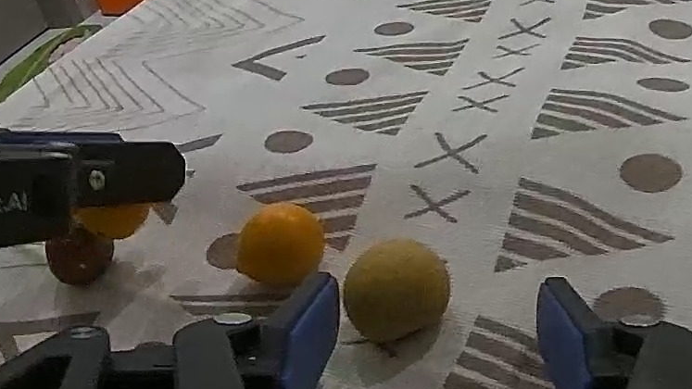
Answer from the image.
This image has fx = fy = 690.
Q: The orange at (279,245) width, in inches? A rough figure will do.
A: 1 inch
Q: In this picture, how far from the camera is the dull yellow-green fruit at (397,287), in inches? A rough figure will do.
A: 7 inches
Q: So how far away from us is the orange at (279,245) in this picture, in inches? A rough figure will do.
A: 8 inches
